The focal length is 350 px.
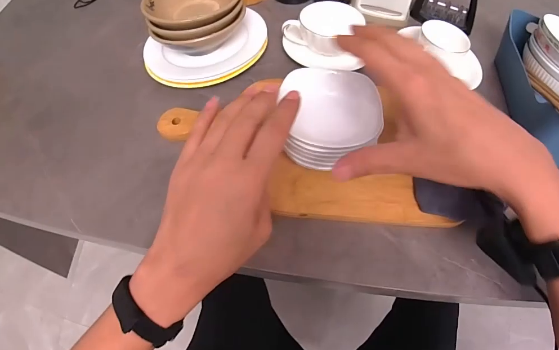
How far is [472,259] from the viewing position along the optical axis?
12.83 inches

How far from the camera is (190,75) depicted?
0.444m

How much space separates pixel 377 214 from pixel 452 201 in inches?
3.14

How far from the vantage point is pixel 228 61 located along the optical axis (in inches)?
17.63

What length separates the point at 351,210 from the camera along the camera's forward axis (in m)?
0.346

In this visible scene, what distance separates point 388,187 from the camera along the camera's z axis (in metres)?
0.351

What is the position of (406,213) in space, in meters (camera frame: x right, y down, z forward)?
(0.132, 0.038, 0.344)

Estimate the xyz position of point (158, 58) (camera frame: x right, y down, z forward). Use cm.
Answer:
(-17.1, -16.8, 45.4)

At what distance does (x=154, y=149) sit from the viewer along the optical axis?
1.308 feet

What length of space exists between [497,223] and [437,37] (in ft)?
0.969

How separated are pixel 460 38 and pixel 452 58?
4.4 centimetres

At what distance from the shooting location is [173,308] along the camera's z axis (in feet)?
0.814

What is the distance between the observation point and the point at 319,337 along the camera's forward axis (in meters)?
1.153

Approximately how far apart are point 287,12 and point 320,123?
0.318m

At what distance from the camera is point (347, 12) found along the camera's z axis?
17.39 inches

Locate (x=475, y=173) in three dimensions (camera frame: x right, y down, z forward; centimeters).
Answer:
(12.8, -0.4, 20.2)

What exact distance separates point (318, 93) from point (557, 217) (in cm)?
24.1
